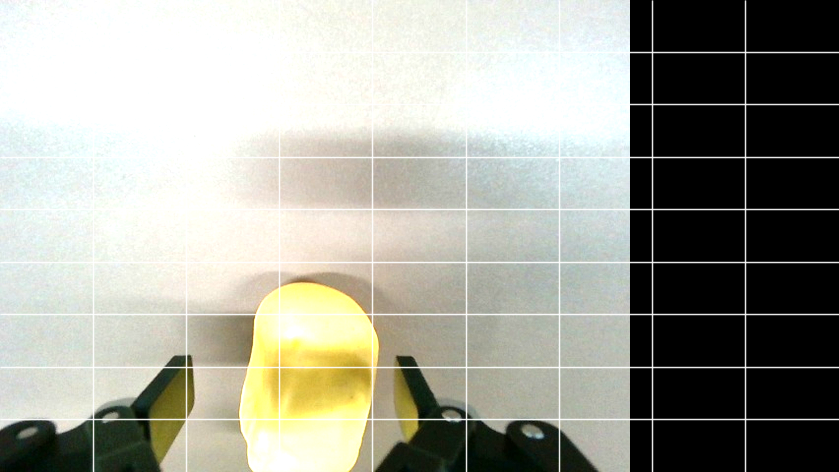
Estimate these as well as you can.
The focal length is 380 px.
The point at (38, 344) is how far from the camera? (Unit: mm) roughly 180 millimeters
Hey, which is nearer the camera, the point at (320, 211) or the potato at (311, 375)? the potato at (311, 375)
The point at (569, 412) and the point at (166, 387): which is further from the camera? the point at (569, 412)
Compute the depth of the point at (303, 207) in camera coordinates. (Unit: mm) roughly 166 millimeters
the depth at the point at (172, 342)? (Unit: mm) roughly 180 millimeters
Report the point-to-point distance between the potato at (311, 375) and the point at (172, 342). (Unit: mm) roughly 78 millimeters
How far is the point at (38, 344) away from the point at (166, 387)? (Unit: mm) roughly 97 millimeters
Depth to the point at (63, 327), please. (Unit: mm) roughly 178 millimeters
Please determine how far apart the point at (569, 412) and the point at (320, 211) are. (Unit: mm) roughly 162 millimeters
